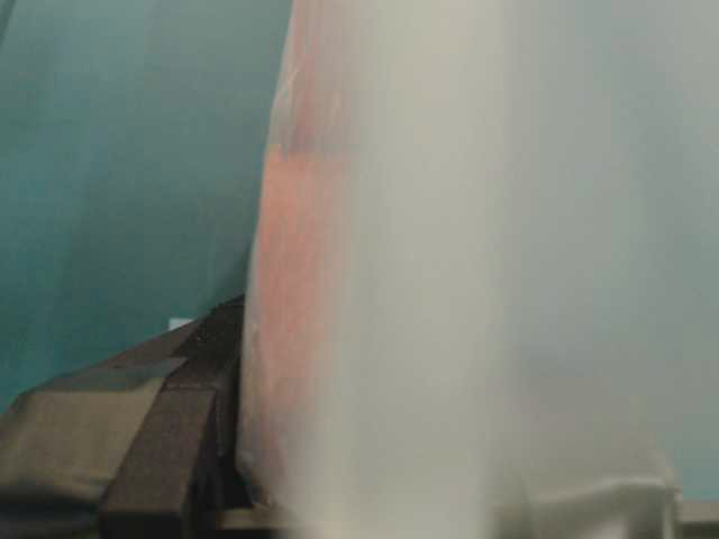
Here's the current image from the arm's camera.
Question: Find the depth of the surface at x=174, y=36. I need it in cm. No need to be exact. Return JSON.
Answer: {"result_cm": 24}

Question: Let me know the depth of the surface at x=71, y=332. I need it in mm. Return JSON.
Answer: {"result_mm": 198}

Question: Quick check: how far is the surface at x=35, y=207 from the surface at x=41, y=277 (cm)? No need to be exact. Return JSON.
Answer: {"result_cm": 2}

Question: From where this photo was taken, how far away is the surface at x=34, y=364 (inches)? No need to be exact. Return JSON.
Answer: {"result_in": 8}

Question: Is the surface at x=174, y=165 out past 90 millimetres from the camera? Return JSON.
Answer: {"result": true}

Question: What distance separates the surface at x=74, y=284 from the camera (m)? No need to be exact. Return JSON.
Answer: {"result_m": 0.20}

